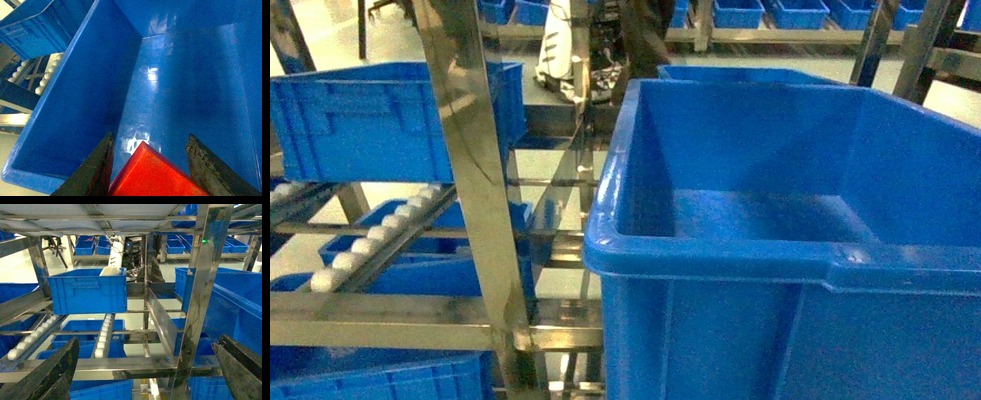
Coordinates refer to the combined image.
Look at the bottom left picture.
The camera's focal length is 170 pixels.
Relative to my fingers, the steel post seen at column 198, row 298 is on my right.
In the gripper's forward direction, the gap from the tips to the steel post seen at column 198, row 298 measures 8.1 inches.
